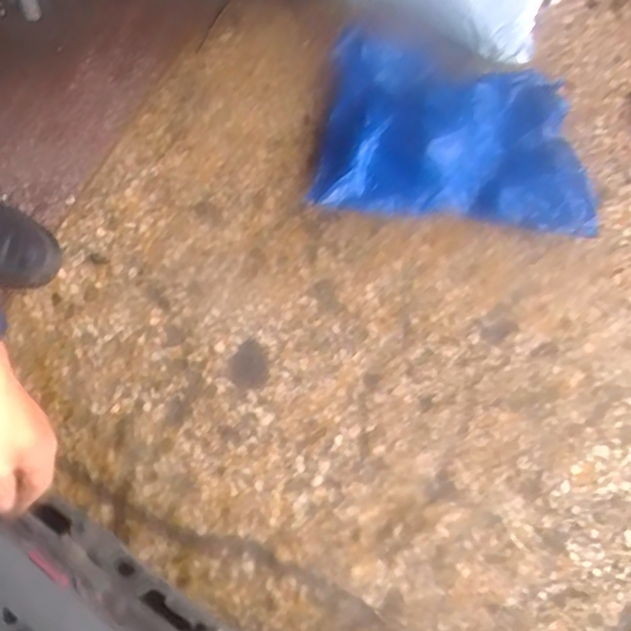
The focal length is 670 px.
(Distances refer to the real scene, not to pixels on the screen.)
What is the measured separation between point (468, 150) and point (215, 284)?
38.5 cm

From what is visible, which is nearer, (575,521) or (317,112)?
(575,521)

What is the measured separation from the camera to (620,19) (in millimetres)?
1047

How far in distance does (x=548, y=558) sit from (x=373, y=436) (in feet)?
0.855

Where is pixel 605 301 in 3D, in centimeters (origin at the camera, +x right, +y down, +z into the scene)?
(40.0, -1.9, 91.8)

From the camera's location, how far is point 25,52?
39.88 inches

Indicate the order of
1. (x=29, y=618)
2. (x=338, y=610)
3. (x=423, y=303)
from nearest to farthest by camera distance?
(x=29, y=618), (x=338, y=610), (x=423, y=303)

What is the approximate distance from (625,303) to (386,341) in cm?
33.5

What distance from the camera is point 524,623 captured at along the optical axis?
0.810 meters

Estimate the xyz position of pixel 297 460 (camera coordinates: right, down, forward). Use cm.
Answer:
(-2.3, 18.6, 85.5)

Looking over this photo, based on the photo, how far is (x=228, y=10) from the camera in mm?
978

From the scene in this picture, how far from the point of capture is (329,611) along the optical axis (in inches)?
32.27

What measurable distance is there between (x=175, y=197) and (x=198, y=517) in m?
0.436

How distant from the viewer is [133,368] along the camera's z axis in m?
0.886

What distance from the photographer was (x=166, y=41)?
99.0cm

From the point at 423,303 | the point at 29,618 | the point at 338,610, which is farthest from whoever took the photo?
the point at 423,303

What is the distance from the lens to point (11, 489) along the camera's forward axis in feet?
1.666

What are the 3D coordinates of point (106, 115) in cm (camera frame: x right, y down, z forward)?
(-30.4, -29.1, 97.0)

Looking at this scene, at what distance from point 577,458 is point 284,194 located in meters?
0.525

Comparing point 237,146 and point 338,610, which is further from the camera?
point 237,146

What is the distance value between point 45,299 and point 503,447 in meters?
0.641

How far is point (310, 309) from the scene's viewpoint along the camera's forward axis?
0.898 m
